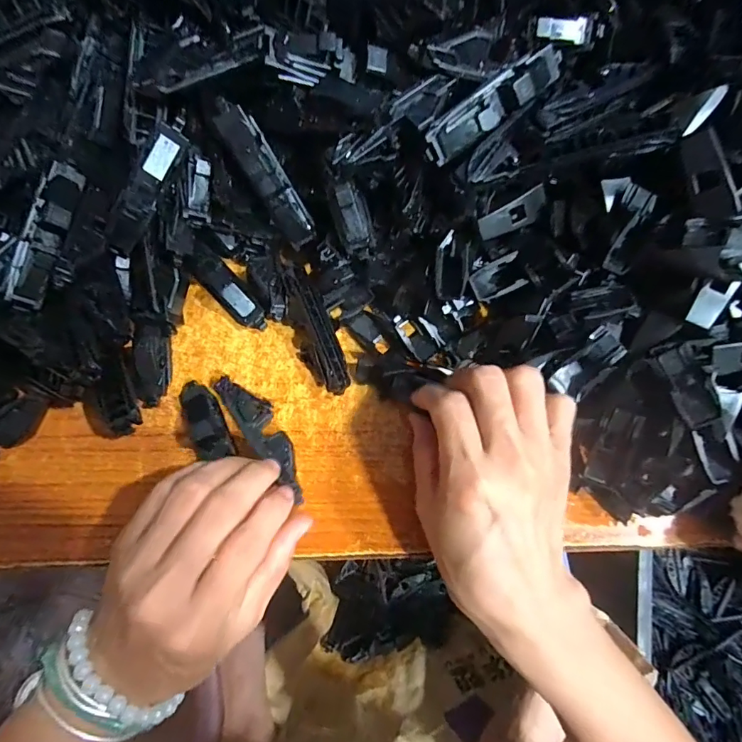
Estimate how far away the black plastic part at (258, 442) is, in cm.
25.1
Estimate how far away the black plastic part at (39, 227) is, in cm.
23.1
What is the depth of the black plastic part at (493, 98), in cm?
21.3
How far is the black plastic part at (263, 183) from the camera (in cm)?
23.3
